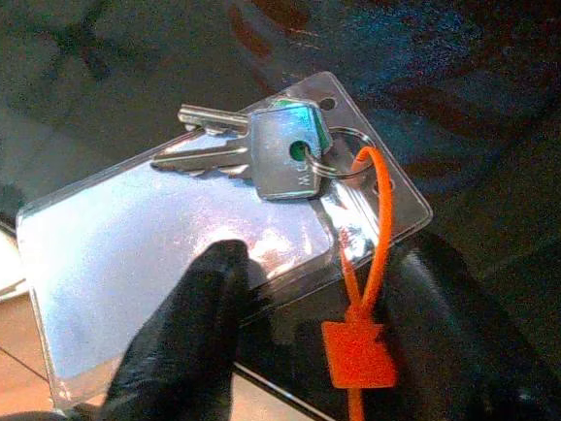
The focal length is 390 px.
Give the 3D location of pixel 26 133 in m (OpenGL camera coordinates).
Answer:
(-0.095, 0.029, -0.148)

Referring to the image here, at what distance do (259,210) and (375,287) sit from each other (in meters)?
0.043

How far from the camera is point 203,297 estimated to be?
7.4 cm

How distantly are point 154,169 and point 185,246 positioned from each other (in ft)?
0.087

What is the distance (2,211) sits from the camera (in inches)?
5.37

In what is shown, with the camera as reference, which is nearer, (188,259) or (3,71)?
(188,259)

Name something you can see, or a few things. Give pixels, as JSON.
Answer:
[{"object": "clear plastic card tag", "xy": [157, 266]}, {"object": "orange zip tie", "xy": [360, 348]}]

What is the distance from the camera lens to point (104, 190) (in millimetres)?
121

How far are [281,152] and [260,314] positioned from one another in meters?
0.046

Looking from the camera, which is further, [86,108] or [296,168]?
[86,108]

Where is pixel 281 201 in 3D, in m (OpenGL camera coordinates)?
(0.000, 0.003, -0.117)

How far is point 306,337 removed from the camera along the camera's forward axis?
10.1 cm

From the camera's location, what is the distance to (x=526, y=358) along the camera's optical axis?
0.198ft

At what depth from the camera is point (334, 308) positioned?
3.99 inches

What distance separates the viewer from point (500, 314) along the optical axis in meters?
0.067

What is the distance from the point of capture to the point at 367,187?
0.366 feet

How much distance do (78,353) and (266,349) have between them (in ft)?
0.165

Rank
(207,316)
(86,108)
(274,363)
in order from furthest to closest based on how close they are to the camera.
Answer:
1. (86,108)
2. (274,363)
3. (207,316)
